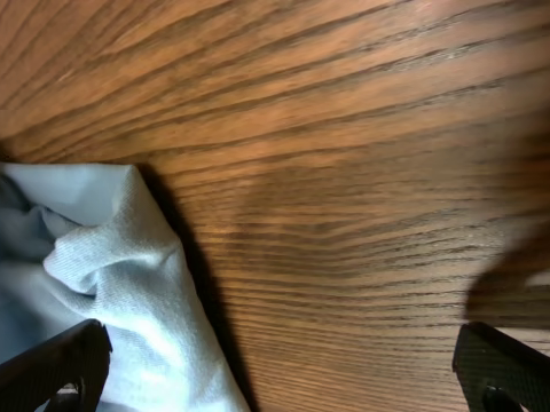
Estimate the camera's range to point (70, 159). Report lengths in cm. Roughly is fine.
17

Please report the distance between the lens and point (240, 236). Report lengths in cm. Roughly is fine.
13

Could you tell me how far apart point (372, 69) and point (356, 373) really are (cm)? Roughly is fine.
10

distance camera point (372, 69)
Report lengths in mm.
86

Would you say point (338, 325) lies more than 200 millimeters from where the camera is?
Nope.

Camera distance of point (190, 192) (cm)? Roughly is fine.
14

